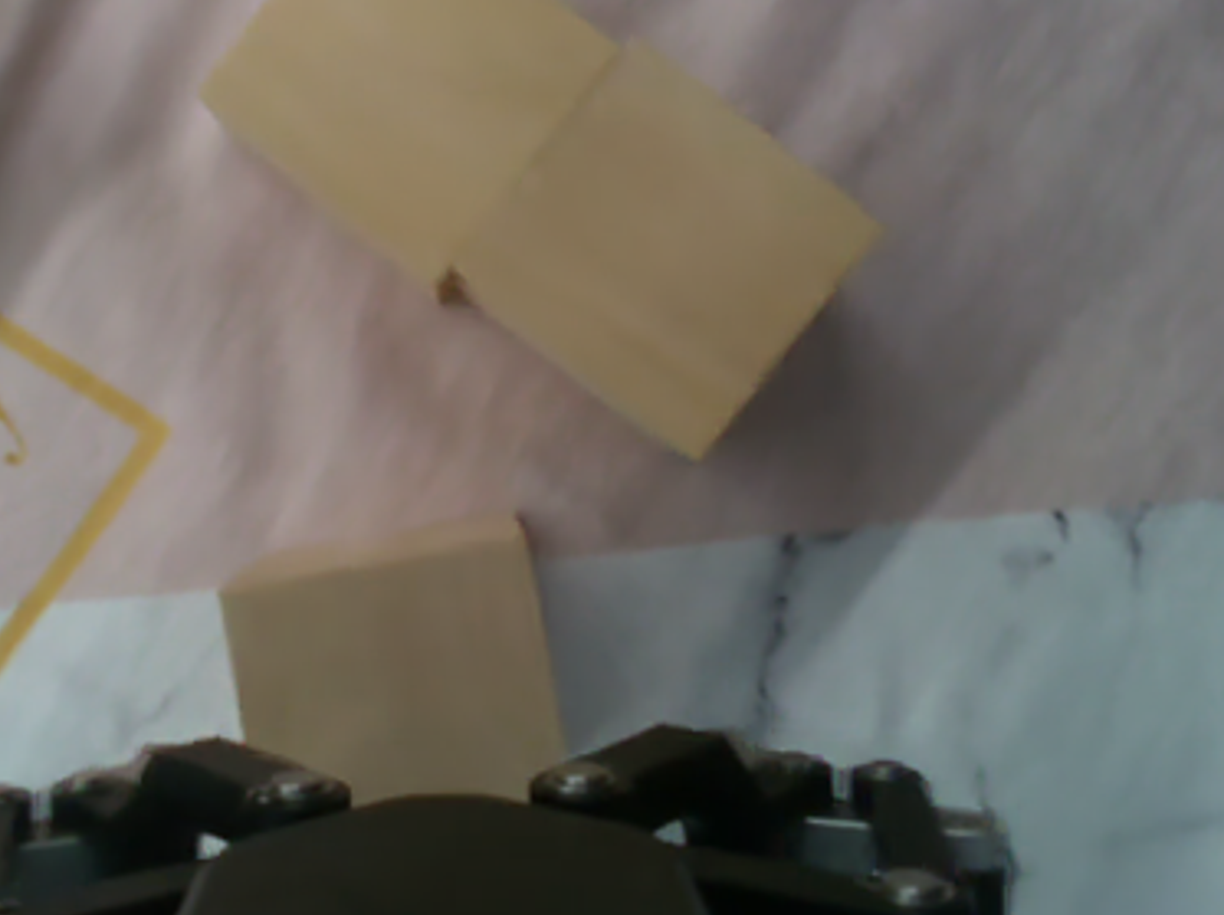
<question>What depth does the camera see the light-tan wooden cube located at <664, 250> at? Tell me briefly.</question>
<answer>Looks like 28.4 cm.</answer>
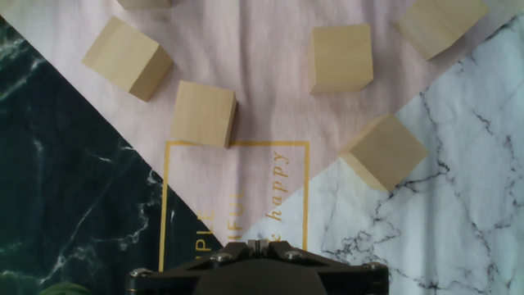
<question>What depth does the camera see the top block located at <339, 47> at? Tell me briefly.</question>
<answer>Looks like 38.8 cm.</answer>
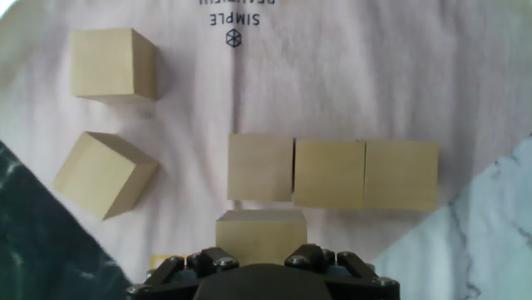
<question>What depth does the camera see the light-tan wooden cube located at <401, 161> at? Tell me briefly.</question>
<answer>Looks like 32.8 cm.</answer>
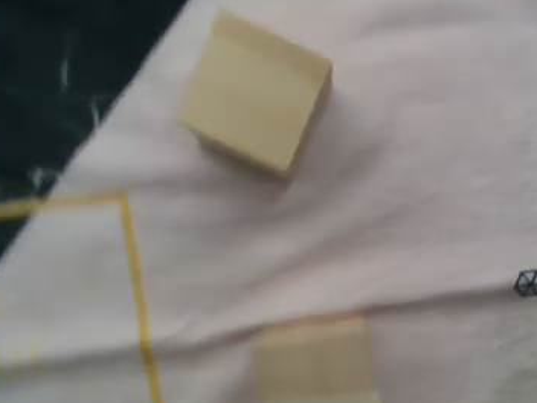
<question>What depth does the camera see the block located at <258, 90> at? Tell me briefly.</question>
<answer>Looks like 34.1 cm.</answer>
